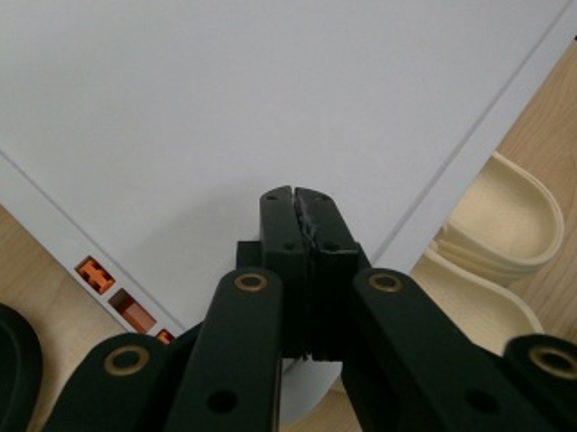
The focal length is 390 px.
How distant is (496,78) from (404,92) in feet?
0.129

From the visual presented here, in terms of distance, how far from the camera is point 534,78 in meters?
0.155

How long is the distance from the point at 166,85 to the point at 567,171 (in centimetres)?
38.8

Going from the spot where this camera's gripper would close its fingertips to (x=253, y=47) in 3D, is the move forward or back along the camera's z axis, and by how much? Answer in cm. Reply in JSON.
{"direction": "forward", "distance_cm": 2.2}

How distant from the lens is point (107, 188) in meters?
0.105

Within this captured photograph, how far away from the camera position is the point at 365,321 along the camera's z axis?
6.7cm

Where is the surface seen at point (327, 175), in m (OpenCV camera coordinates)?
(0.012, -0.012, 0.122)

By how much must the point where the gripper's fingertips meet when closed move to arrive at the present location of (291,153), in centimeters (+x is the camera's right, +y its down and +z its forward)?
(0.1, -2.1, 1.0)

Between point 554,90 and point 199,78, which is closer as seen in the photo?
point 199,78

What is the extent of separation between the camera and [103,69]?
0.119 meters

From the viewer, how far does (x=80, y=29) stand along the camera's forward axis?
12.2cm

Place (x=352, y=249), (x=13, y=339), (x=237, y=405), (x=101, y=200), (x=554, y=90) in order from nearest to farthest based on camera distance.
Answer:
(x=237, y=405) < (x=352, y=249) < (x=101, y=200) < (x=13, y=339) < (x=554, y=90)

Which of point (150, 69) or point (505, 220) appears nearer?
point (150, 69)

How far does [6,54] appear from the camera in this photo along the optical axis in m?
0.113

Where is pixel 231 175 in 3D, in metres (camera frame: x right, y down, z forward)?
(-0.017, -0.012, 0.114)

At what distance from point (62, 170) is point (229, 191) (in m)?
0.047

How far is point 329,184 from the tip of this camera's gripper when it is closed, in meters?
0.019

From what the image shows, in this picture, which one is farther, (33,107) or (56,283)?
(56,283)

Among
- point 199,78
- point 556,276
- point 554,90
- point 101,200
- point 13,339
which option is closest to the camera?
point 101,200

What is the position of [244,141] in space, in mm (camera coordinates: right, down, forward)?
(-14, -23, 120)

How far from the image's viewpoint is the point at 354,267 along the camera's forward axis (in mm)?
78

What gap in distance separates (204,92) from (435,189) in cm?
7.9

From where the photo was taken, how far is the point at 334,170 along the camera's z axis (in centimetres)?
12.3

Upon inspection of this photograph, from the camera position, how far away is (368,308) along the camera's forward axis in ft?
0.217

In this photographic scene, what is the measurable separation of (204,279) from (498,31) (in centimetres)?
15.1

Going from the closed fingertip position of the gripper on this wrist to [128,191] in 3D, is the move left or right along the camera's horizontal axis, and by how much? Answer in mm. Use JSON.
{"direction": "left", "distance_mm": 45}

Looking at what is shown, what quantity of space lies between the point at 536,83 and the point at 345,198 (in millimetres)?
93
